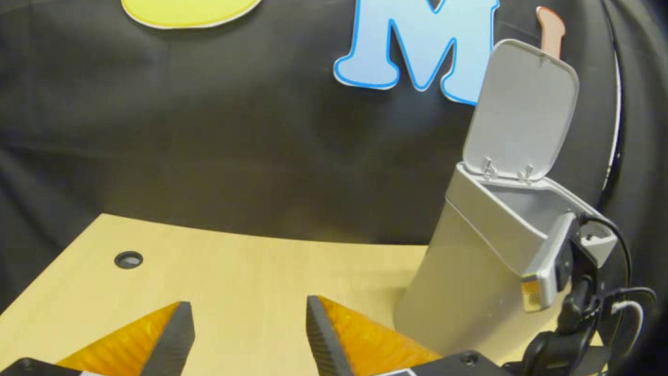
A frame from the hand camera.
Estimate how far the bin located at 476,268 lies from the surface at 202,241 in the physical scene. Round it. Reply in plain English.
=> I'd say 50 cm.
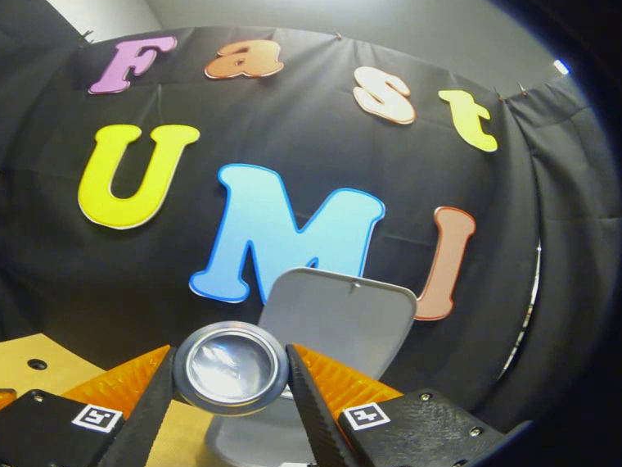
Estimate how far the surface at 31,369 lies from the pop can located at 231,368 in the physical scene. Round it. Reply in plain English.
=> I'd say 66 cm.
